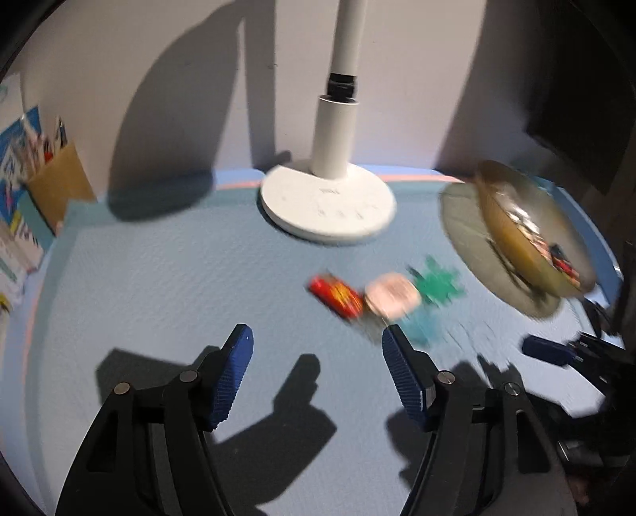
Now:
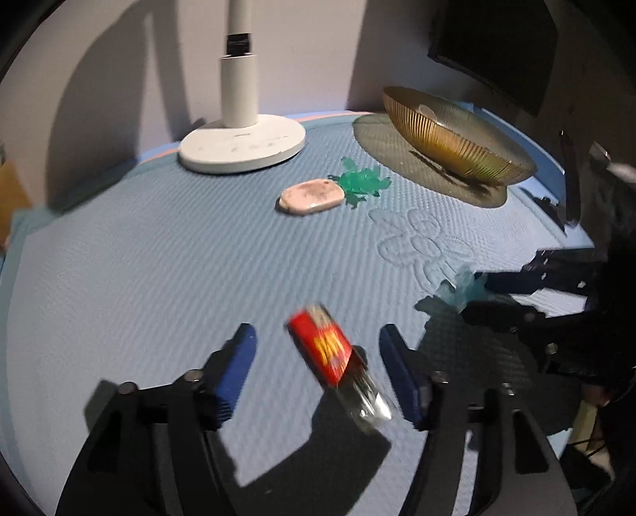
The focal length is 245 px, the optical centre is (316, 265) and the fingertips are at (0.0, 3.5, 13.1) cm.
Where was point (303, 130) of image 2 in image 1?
[392, 201]
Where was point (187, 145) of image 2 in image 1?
[270, 189]
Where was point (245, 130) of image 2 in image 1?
[333, 185]
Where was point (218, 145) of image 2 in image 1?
[304, 200]
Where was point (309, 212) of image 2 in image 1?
[391, 317]
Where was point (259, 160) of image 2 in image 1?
[346, 234]
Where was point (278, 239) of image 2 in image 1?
[353, 343]
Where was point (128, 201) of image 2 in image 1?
[195, 234]
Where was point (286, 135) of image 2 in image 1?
[374, 205]
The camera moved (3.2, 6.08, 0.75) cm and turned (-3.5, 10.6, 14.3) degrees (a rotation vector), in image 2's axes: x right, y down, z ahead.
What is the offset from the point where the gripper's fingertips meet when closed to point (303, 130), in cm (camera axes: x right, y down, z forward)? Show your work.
Same point in image 1: (392, 201)
Lens distortion: too large to triangulate
Depth by eye ≈ 27.0 cm
Right of the camera ≈ -1.6 cm
Down from the camera ≈ -16.7 cm
From the fingertips = (right, down, depth) − fingertips = (-1.6, -16.7, 27.0) − (0.0, 3.5, 13.1) = (-1.6, -20.2, 13.9) cm
Between the fingers? no
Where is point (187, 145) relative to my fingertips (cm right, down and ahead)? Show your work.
Same point in image 1: (270, 189)
Lens distortion: too large to triangulate
Depth by eye ≈ 23.6 cm
Right of the camera ≈ -15.3 cm
Down from the camera ≈ -14.3 cm
From the fingertips = (right, down, depth) − fingertips = (-15.3, -14.3, 23.6) − (0.0, 3.5, 13.1) = (-15.3, -17.8, 10.5) cm
Between the fingers? no
